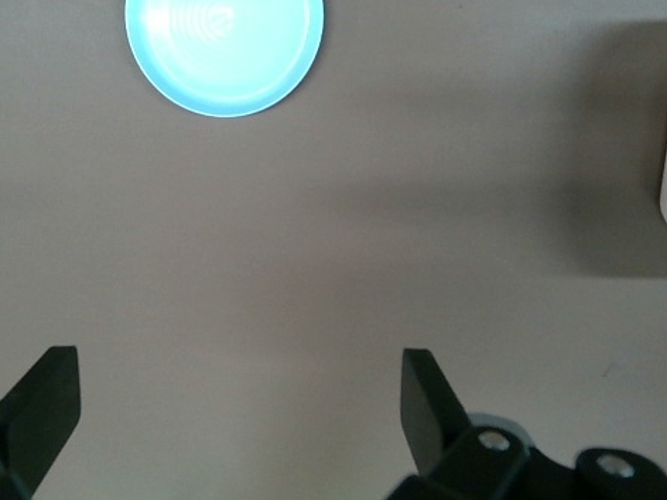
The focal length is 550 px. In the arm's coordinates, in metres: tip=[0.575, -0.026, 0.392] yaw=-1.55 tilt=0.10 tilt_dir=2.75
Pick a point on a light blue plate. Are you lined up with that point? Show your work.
Light blue plate: at (223, 0)
Going straight down, the gripper lands at: (280, 162)
Offset right in the image ≈ -0.051 m
Offset up in the image ≈ 0.157 m
Image right, in the arm's axes = (cos(yaw), sin(yaw)) = (cos(-1.55), sin(-1.55)) = (0.021, -1.000)
Image up, in the arm's axes = (-sin(yaw), cos(yaw)) = (1.000, 0.021)
Move = offset right × image right + offset up × image up = -0.051 × (0.021, -1.000) + 0.157 × (1.000, 0.021) = (0.156, 0.054) m
Target = tip + move = (0.575, -0.026) + (0.156, 0.054) = (0.731, 0.028) m
Length of the move = √(0.156² + 0.054²) = 0.165 m
Lined up (within 0.02 m)? 0.165 ≥ 0.02, so no
